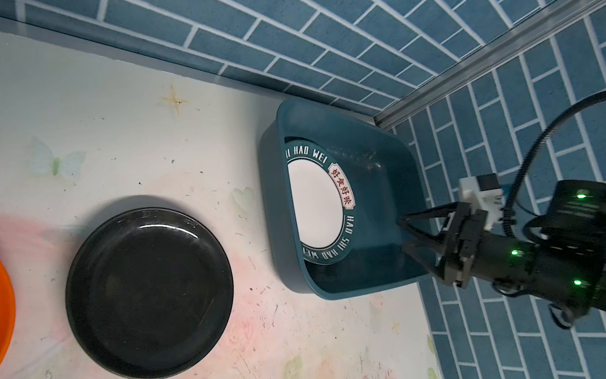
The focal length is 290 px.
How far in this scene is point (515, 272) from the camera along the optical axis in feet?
1.059

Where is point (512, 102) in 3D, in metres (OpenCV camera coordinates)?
(0.369, -0.138, 0.565)

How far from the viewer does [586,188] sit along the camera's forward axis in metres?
0.305

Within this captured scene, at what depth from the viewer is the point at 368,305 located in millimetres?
482

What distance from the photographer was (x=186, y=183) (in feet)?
1.085

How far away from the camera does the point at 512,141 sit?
563 millimetres

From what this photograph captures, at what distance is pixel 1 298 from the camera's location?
19.1 centimetres

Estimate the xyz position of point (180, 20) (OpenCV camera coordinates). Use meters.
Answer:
(-0.135, -0.169, 0.334)

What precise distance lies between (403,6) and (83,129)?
40.1 centimetres

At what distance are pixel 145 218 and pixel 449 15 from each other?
18.67 inches

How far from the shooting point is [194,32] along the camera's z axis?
13.94 inches

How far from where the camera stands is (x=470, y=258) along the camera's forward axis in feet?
1.096

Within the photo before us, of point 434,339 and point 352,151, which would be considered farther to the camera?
point 434,339

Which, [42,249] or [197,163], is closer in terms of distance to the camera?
[42,249]

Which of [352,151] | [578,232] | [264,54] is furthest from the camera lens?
[352,151]

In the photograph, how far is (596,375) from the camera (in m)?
0.472

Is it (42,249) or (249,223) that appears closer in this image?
(42,249)

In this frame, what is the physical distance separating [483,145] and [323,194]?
0.352 m

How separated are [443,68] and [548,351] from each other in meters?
0.514

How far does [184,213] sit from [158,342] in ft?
0.396

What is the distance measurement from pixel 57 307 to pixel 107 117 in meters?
0.176

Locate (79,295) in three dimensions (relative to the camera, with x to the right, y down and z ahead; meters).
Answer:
(-0.185, 0.081, 0.220)

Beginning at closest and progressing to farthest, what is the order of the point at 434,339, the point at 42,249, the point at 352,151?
the point at 42,249 → the point at 352,151 → the point at 434,339
